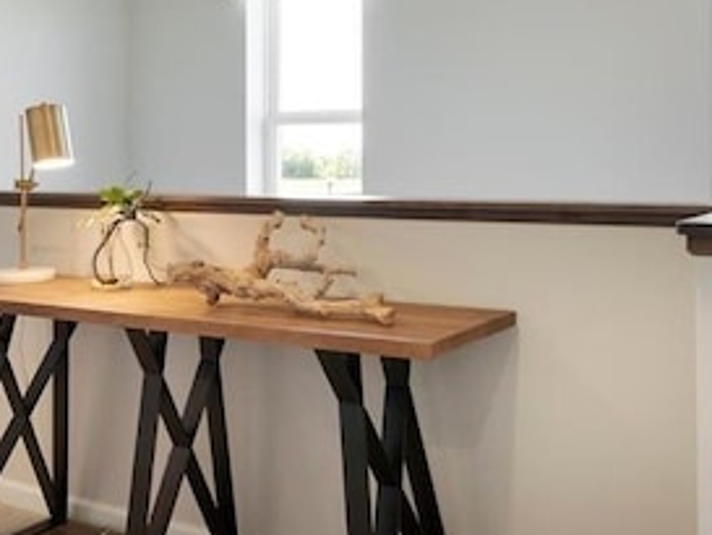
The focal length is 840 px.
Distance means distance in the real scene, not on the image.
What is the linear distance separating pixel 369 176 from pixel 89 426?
1.67 metres

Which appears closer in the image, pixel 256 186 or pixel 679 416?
pixel 679 416

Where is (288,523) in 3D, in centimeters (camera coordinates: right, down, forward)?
(-18, 75, 264)

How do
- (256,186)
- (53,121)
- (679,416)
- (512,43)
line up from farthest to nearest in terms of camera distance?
(256,186) > (512,43) > (53,121) > (679,416)

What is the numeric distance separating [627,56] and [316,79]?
1698mm

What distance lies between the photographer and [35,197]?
3.10 meters

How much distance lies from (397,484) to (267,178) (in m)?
2.76

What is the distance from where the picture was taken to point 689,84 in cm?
309

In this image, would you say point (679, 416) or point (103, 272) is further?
point (103, 272)

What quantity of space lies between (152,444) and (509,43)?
2191mm

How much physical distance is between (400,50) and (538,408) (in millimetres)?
2239

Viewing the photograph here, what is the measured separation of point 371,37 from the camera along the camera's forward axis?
3979 millimetres

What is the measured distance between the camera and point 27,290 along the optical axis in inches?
107

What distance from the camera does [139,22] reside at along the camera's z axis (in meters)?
4.83

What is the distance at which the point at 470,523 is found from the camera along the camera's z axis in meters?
2.28

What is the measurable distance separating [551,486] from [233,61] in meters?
3.10

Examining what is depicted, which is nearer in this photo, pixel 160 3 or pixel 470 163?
pixel 470 163

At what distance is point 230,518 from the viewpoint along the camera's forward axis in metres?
2.66

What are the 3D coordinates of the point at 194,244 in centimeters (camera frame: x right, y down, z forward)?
(-47, -8, 269)

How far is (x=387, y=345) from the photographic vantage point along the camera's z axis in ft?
5.94

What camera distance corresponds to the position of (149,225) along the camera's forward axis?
9.05ft

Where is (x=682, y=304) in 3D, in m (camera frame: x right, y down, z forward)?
(0.76, 0.09, 1.89)

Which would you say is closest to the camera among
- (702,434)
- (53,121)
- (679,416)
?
(702,434)
